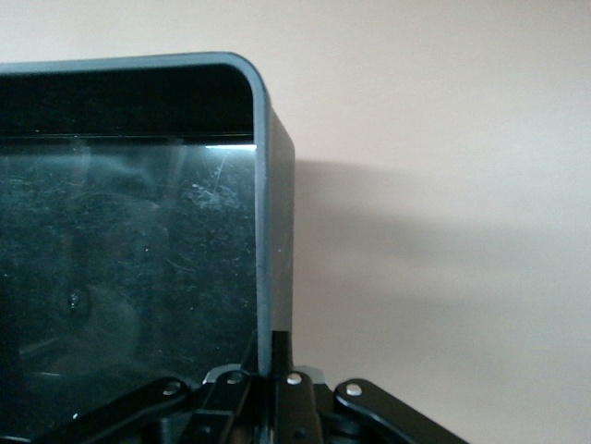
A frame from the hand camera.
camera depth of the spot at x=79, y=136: 0.22 metres.
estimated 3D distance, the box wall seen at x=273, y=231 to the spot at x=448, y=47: 0.24 metres.
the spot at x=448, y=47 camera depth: 0.28 metres.
